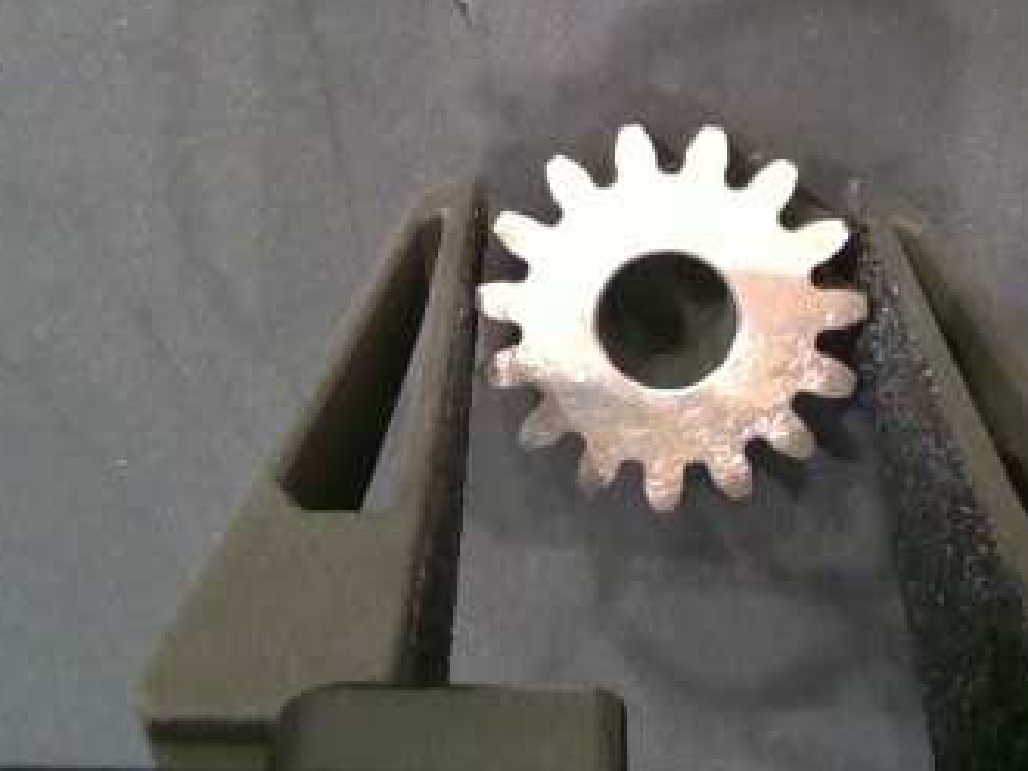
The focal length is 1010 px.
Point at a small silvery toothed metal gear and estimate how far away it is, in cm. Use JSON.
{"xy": [669, 309], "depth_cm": 12.8}
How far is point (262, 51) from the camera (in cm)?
12.9
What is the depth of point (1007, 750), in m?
0.07
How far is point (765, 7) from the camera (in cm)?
12.5
